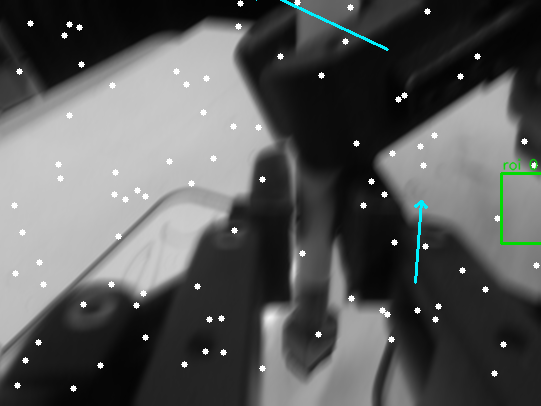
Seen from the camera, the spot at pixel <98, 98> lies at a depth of 38.3 centimetres.
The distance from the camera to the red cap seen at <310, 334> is 10.7 centimetres.
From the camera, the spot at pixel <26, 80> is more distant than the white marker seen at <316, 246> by 135.1 centimetres.
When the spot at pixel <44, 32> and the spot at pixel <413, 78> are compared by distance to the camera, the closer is the spot at pixel <413, 78>.
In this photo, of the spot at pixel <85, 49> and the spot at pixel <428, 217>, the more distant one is the spot at pixel <85, 49>.
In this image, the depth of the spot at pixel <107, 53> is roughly 158.2 centimetres.
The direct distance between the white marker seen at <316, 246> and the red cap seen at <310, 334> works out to 3.0 centimetres.
